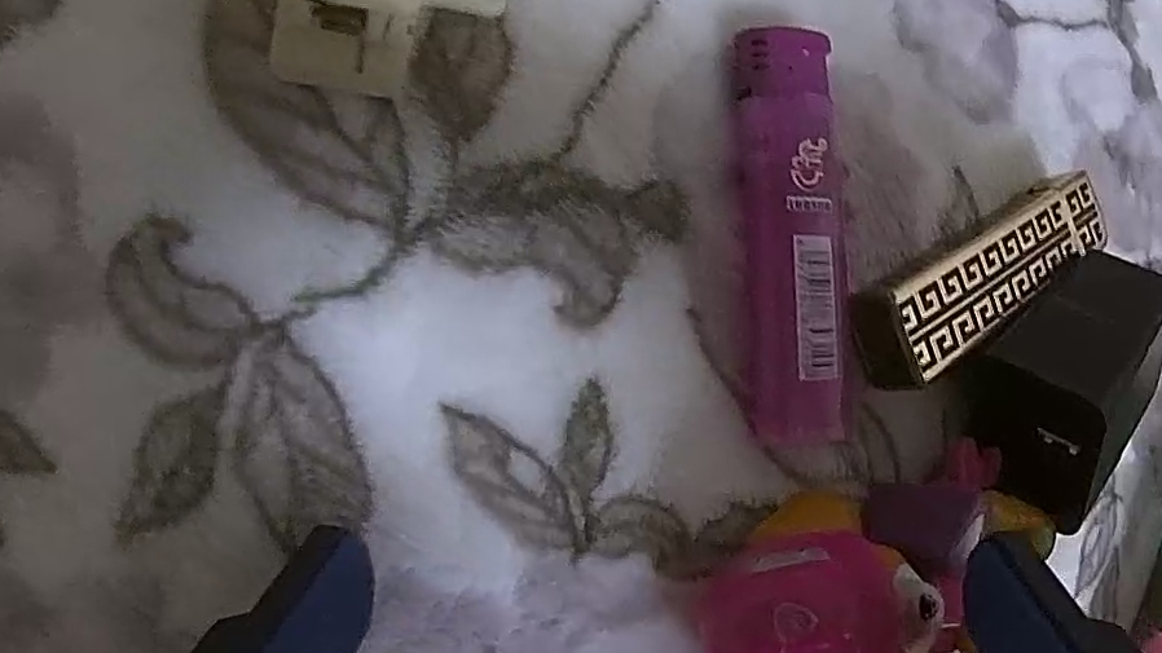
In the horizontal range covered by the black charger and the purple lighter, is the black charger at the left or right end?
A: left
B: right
B

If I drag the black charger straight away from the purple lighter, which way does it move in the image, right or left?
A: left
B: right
B

